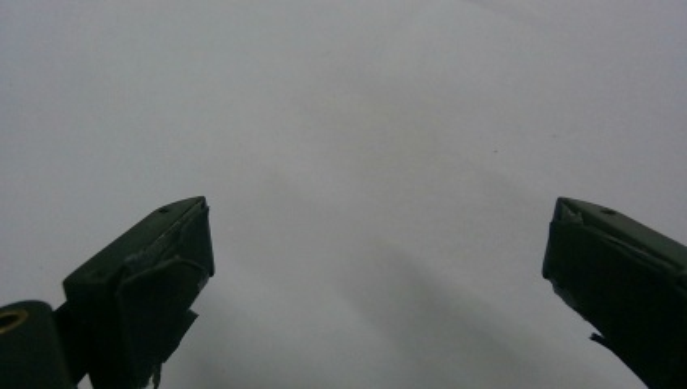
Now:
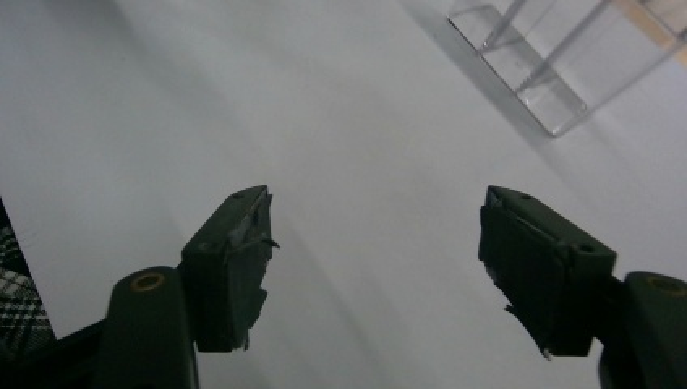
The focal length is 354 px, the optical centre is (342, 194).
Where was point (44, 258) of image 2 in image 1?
out of view
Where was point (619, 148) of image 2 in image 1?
out of view
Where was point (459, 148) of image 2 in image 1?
[356, 23]
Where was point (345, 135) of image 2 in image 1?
[233, 61]
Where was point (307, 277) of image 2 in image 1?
[224, 200]
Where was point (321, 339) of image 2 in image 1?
[251, 249]
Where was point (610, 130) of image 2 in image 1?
out of view
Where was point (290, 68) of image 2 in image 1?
[165, 26]
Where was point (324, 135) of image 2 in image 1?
[212, 69]
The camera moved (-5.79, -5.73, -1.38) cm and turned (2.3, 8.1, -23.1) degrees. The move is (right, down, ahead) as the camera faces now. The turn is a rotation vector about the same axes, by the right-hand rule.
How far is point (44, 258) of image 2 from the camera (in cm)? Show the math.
In image 1: out of view, so can't triangulate
Depth by eye ≈ 14.6 cm
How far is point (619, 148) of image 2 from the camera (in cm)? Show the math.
In image 1: out of view, so can't triangulate
Depth by eye ≈ 26.2 cm
